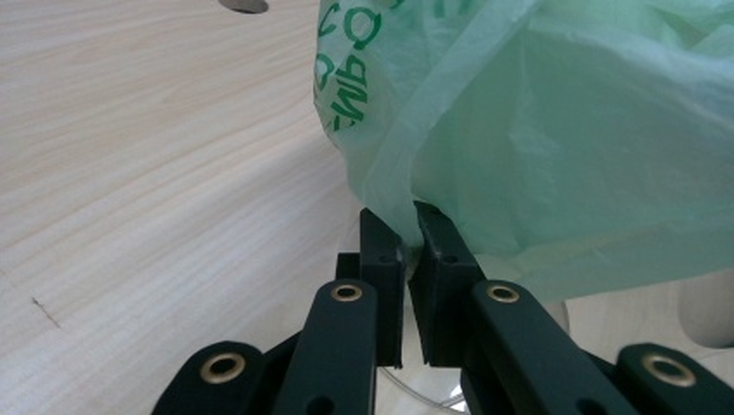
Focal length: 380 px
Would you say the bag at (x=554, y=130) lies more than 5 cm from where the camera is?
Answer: yes
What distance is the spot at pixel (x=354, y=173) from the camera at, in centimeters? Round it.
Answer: 11 cm or so.
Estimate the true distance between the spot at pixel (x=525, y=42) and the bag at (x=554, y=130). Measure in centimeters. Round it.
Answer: Looks like 2 cm.
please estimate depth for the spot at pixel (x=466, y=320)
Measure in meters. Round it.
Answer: I'd say 0.08 m.
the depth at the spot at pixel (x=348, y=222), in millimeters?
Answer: Depth: 226 mm.
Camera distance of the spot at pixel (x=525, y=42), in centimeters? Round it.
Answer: About 8 cm from the camera.
